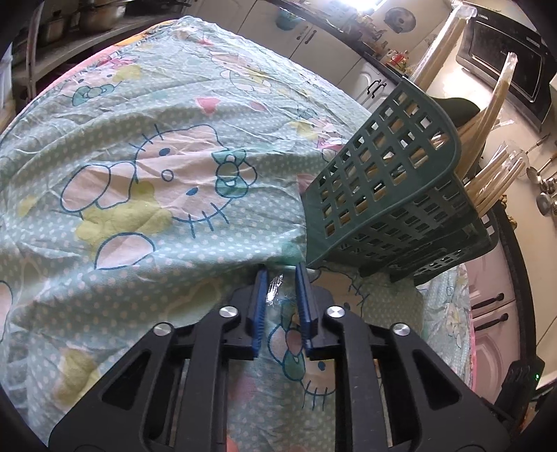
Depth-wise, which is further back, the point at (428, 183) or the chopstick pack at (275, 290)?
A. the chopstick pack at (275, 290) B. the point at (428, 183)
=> A
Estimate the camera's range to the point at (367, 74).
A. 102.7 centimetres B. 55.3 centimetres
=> A
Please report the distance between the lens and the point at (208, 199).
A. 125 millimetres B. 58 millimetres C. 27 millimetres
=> A
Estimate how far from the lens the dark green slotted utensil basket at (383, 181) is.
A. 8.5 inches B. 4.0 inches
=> B
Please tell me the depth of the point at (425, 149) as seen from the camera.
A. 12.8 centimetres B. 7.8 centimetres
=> B
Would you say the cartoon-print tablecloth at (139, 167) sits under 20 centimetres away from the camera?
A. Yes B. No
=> A
